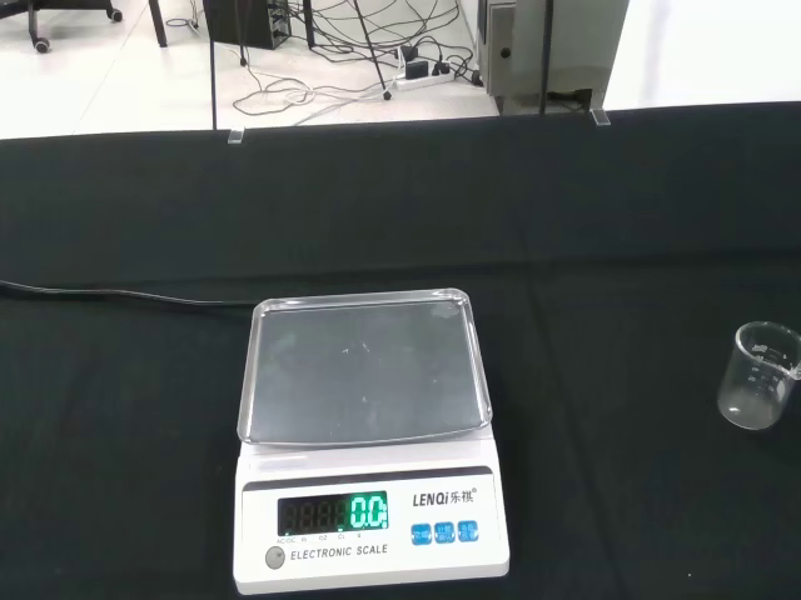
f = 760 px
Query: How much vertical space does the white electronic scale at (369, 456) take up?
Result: 0.071 m
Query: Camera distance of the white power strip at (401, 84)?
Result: 2.829 m
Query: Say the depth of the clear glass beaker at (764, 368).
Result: 0.591 m
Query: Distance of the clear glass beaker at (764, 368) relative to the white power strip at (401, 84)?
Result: 2.412 m
